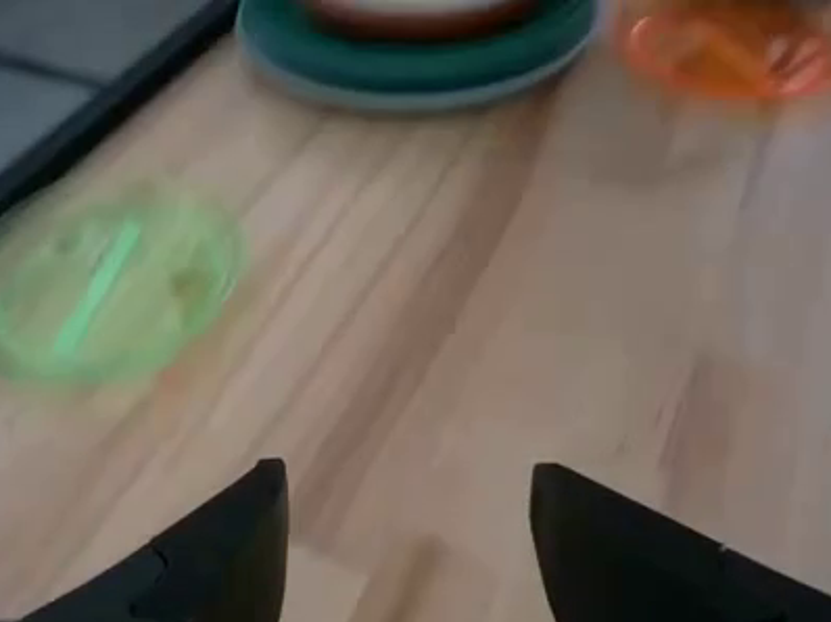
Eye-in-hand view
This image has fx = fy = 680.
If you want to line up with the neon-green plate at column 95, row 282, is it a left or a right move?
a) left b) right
a
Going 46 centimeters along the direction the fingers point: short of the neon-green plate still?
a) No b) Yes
a
